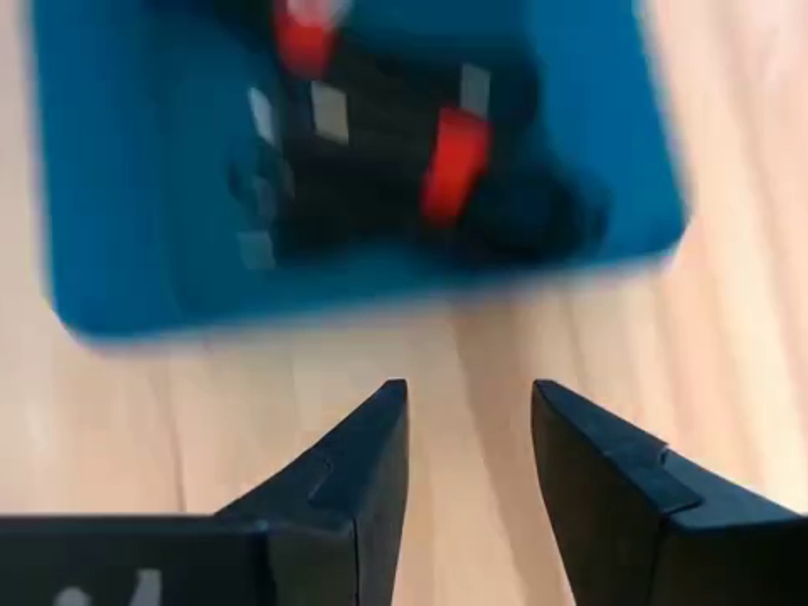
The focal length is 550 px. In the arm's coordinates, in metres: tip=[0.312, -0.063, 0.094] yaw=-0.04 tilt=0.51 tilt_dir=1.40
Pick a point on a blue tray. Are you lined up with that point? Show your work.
Blue tray: pixel (147, 73)
Where the gripper would land: (431, 393)
Offset right in the image ≈ -0.116 m
Offset up in the image ≈ 0.126 m
Image right, in the arm's axes = (cos(yaw), sin(yaw)) = (cos(-0.04), sin(-0.04)) = (0.999, -0.040)
Image up, in the arm's axes = (-sin(yaw), cos(yaw)) = (0.040, 0.999)
Move = offset right × image right + offset up × image up = -0.116 × (0.999, -0.040) + 0.126 × (0.040, 0.999) = (-0.111, 0.131) m
New position = tip + move = (0.312, -0.063) + (-0.111, 0.131) = (0.201, 0.068) m
Length of the move = √((-0.111)² + 0.131²) = 0.172 m
Lined up (within 0.02 m)? 0.172 ≥ 0.02, so no
